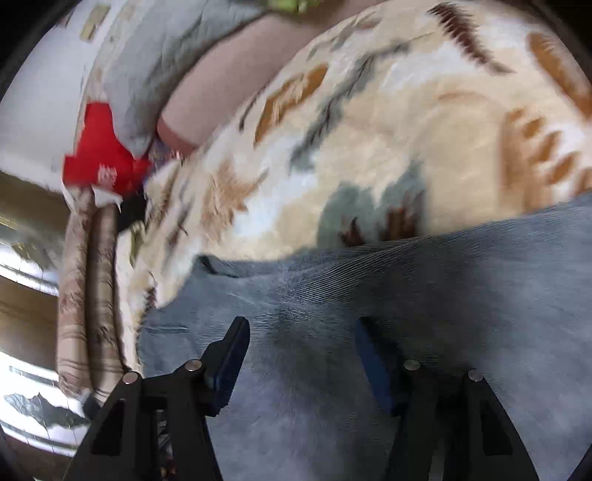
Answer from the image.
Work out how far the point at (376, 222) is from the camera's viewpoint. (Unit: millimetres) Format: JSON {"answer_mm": 132}
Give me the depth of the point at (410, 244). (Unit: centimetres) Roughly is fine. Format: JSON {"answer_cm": 11}
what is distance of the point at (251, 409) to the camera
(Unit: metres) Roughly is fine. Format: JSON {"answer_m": 0.15}
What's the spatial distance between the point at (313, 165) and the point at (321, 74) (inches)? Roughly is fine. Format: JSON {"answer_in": 7}
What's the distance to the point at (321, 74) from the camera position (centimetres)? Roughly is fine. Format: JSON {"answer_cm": 23}
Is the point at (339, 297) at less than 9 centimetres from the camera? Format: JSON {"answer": false}
